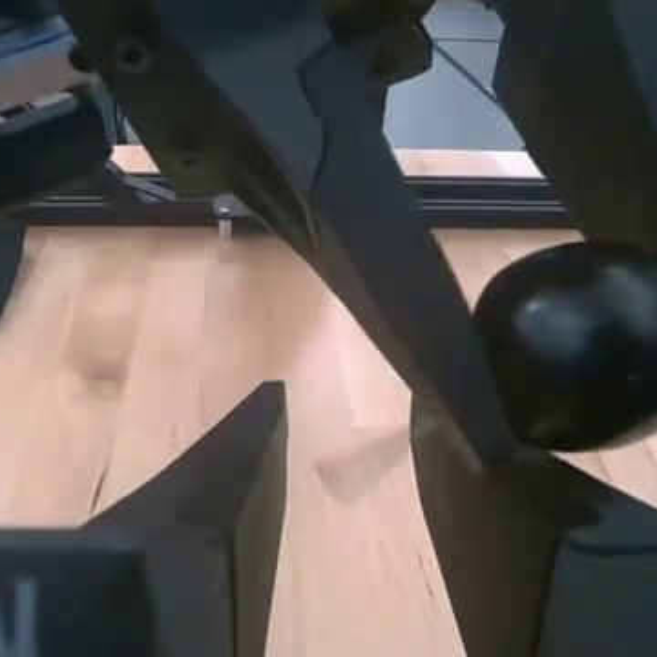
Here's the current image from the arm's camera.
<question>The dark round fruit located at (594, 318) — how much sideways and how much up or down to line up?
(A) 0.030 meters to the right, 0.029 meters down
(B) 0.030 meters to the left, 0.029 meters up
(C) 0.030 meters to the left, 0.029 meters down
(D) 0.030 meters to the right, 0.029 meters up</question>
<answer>D</answer>
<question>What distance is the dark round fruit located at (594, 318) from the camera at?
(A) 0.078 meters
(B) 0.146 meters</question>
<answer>A</answer>
